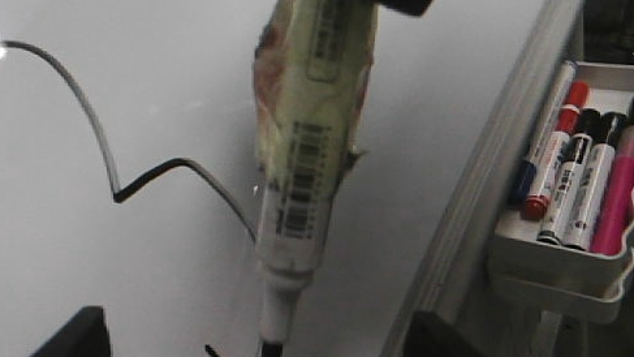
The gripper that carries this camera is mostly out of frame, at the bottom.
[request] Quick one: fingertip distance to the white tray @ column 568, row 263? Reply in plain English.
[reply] The Euclidean distance from the gripper fingertips to the white tray @ column 568, row 263 is 36.0 cm.
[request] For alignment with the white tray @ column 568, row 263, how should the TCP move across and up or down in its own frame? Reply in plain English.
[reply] Aligning the claw with the white tray @ column 568, row 263 in the gripper frame takes 20.4 cm right and 12.8 cm down.
